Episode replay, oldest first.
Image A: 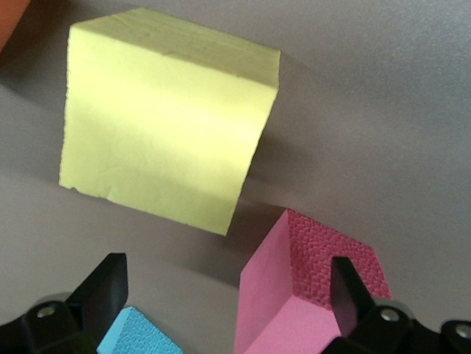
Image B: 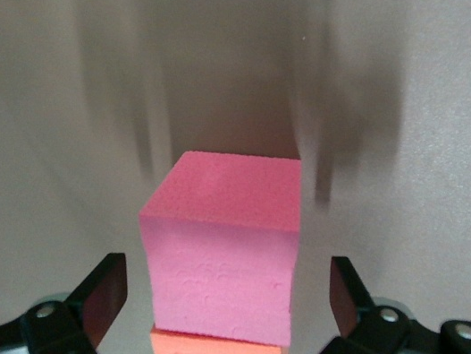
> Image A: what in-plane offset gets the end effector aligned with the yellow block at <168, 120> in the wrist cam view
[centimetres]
I'd say 1.6 cm to the left and 7.4 cm up.
